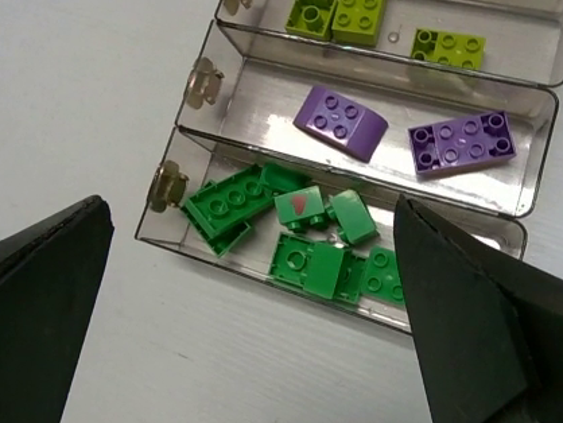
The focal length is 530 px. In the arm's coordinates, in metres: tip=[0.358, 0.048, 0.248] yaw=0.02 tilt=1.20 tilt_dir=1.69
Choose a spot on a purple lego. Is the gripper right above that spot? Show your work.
Purple lego: at (329, 116)
Going straight down, the gripper lands at: (345, 267)
Offset right in the image ~ -0.010 m
Offset up in the image ~ 0.107 m
Image right, in the arm's axes = (cos(yaw), sin(yaw)) = (cos(0.02), sin(0.02)) = (1.000, 0.020)
Image up, in the arm's axes = (-sin(yaw), cos(yaw)) = (-0.020, 1.000)
Move = offset right * image right + offset up * image up = -0.010 * (1.000, 0.020) + 0.107 * (-0.020, 1.000) = (-0.012, 0.107) m
New position = tip + move = (0.358, 0.048) + (-0.012, 0.107) = (0.346, 0.155) m
Length of the move = sqrt((-0.012)**2 + 0.107**2) = 0.108 m
Lined up (within 0.02 m)? 0.108 >= 0.02, so no
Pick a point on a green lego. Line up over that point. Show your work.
Green lego: at (310, 15)
Going straight down, the gripper lands at: (345, 267)
Offset right in the image ~ -0.022 m
Offset up in the image ~ 0.191 m
Image right, in the arm's axes = (cos(yaw), sin(yaw)) = (cos(0.02), sin(0.02)) = (1.000, 0.020)
Image up, in the arm's axes = (-sin(yaw), cos(yaw)) = (-0.020, 1.000)
Move = offset right * image right + offset up * image up = -0.022 * (1.000, 0.020) + 0.191 * (-0.020, 1.000) = (-0.026, 0.191) m
New position = tip + move = (0.358, 0.048) + (-0.026, 0.191) = (0.332, 0.239) m
Length of the move = sqrt((-0.026)**2 + 0.191**2) = 0.193 m
Lined up before the move (within 0.02 m)? 0.193 >= 0.02, so no
